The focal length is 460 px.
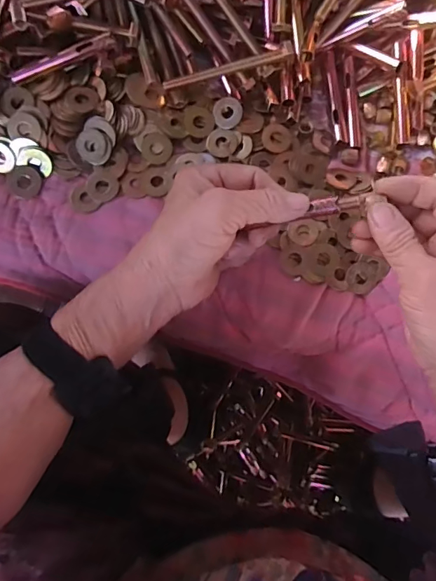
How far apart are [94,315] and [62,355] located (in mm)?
31

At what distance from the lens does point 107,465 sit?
35.8 cm

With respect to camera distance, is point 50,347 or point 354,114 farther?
point 354,114

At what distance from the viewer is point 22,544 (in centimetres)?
34.9

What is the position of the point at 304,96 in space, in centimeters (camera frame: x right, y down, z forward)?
(7.5, -16.6, 37.2)

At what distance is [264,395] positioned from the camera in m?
0.74

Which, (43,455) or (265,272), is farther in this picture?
(265,272)

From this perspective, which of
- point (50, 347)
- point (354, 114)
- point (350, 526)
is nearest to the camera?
point (50, 347)

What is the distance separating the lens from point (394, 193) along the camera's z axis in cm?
27.0

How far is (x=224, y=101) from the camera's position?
0.37 metres

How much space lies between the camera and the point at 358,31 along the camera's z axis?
0.36 m

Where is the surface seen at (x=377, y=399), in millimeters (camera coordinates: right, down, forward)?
(134, 89, 376)

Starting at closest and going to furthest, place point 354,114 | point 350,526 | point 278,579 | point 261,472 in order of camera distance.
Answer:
point 278,579, point 354,114, point 350,526, point 261,472

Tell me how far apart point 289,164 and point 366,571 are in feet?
1.12

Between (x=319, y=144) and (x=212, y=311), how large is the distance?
0.17 m

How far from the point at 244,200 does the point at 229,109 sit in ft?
0.48

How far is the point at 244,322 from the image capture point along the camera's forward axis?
0.36m

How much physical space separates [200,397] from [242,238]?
517 mm

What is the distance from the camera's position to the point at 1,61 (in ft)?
1.14

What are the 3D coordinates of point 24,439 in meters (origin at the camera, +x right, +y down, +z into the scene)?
(-0.107, 0.082, 0.270)

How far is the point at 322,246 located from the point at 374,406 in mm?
147

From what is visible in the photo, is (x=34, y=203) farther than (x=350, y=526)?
No

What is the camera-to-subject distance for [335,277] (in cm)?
35.0
